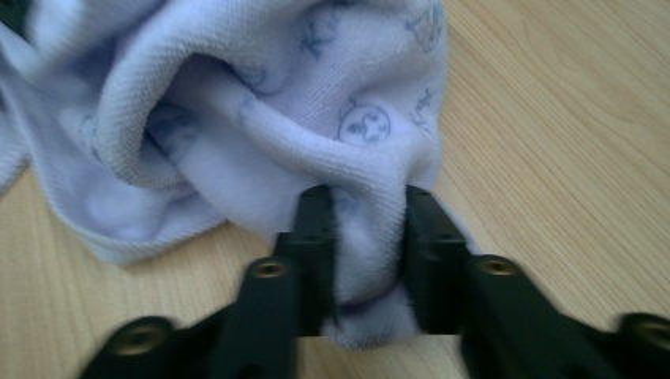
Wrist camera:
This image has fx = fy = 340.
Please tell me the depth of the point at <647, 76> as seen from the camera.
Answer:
18.0 centimetres
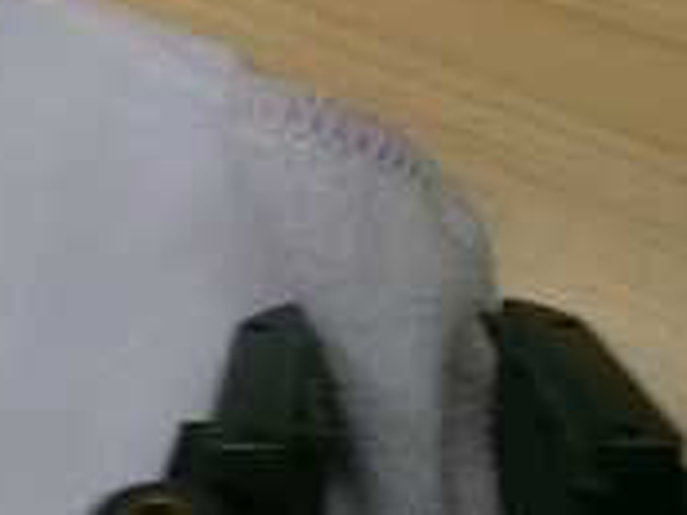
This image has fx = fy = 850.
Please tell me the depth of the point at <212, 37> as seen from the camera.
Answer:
14.3 centimetres
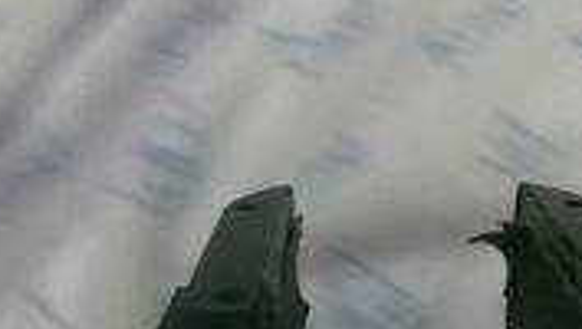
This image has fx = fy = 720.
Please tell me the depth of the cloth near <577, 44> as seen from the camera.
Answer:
17.1 centimetres
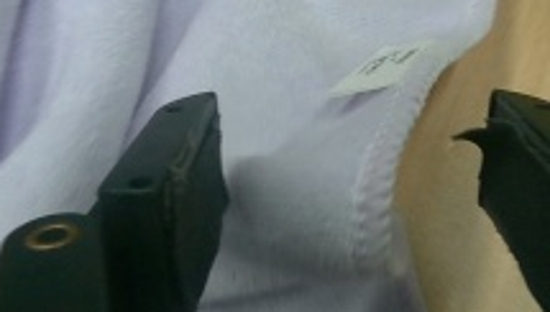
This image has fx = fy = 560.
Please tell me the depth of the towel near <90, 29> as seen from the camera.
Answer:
14.8 centimetres
